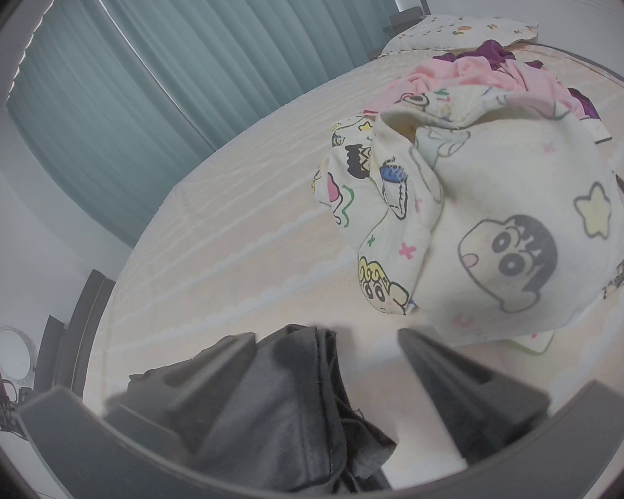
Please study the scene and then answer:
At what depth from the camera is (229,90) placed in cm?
100.1

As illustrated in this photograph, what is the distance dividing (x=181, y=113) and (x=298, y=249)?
1.586 metres

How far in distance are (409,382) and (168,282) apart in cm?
38.5

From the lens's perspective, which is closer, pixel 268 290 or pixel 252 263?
pixel 268 290

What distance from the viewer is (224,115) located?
1121 millimetres

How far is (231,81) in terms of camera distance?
3.139 ft

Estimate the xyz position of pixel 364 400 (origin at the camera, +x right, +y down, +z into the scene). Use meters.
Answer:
(0.030, 0.091, 0.096)

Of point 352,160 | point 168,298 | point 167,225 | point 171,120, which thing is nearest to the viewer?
point 352,160

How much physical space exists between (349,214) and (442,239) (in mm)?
70

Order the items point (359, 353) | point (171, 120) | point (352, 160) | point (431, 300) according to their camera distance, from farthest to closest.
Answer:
point (171, 120), point (352, 160), point (359, 353), point (431, 300)

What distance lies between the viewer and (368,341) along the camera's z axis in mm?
115

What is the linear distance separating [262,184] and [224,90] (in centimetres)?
127.1

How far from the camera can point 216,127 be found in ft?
3.855

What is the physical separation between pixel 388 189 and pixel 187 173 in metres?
1.792

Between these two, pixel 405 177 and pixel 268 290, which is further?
pixel 268 290

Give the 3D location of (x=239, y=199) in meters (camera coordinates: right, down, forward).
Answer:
(-0.135, -0.091, 0.338)

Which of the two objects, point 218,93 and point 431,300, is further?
point 218,93

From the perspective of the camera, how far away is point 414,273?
3.26 inches

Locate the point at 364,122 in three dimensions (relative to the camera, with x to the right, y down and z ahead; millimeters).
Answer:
(62, -152, 197)

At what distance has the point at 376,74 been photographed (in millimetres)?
486

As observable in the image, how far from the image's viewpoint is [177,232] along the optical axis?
1.427ft

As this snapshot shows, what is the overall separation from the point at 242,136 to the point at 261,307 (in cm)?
96.9

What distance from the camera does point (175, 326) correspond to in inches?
8.88
